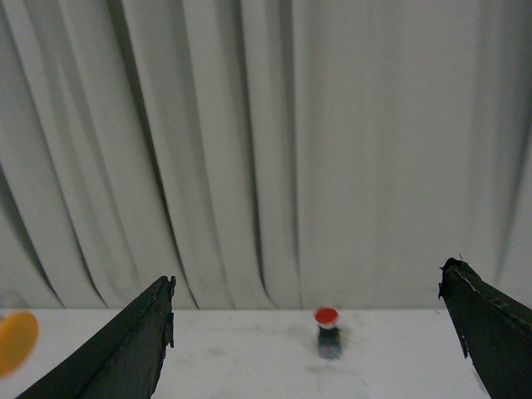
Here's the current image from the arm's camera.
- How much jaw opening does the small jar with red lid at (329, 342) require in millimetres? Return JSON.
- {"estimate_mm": 35}
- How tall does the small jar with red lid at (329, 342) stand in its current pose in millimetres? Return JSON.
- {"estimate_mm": 76}
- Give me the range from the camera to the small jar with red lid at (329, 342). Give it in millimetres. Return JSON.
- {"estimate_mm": 526}
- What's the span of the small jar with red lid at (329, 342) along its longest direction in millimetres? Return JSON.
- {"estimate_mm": 84}
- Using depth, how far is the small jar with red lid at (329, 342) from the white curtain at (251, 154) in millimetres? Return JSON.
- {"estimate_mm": 331}
